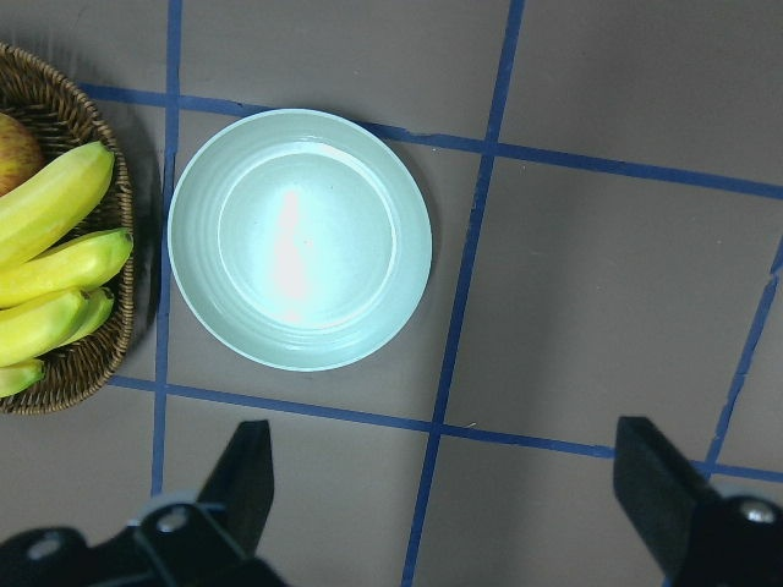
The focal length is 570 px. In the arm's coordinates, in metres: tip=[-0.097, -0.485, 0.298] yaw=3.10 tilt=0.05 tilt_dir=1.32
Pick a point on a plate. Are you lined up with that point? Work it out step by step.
Plate: at (300, 237)
Spot straight below the gripper: (428, 249)
Offset right in the picture ≈ -0.098 m
Offset up in the picture ≈ 0.007 m
Picture right, in the arm's axes = (cos(yaw), sin(yaw)) = (cos(3.10), sin(3.10)) = (-0.999, 0.042)
Picture up, in the arm's axes = (-sin(yaw), cos(yaw)) = (-0.042, -0.999)
Move = offset right × picture right + offset up × picture up = -0.098 × (-0.999, 0.042) + 0.007 × (-0.042, -0.999) = (0.098, -0.011) m
Target = tip + move = (-0.097, -0.485) + (0.098, -0.011) = (0.001, -0.496) m
Distance to move = √(0.098² + (-0.011)²) = 0.099 m
Lined up (within 0.02 m)? 0.099 ≥ 0.02, so no
